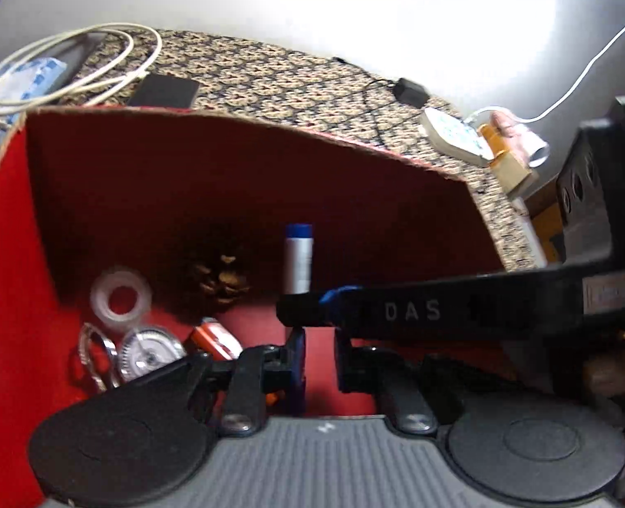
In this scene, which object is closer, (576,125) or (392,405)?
(392,405)

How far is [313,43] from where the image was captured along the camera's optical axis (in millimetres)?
448

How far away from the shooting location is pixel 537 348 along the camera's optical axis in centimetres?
8.9

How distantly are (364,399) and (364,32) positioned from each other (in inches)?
22.07

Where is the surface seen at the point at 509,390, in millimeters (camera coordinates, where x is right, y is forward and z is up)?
(51, 62, -36)

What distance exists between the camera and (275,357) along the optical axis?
10.2 centimetres

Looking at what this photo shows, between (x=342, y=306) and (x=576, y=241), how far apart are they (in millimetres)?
113

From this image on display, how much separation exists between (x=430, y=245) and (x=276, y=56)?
1.276 feet

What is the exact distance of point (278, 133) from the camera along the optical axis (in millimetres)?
138

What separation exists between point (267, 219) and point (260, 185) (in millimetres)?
31

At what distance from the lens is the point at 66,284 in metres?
0.157

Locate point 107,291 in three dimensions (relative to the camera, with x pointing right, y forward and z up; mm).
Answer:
(-133, 165, -24)

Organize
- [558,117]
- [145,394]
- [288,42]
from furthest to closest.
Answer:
1. [558,117]
2. [288,42]
3. [145,394]

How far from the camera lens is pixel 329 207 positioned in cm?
19.5

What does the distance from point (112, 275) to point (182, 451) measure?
0.165 metres

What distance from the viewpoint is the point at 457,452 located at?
4.5cm

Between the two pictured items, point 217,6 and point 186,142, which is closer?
point 186,142

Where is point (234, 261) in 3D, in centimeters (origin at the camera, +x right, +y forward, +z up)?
(-4.9, 18.8, -0.5)

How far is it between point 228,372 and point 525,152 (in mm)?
709

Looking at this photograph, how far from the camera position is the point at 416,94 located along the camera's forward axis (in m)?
0.489

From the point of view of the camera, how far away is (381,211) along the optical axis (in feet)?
0.689

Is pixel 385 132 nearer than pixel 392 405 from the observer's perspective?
No

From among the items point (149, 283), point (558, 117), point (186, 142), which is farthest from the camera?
point (558, 117)
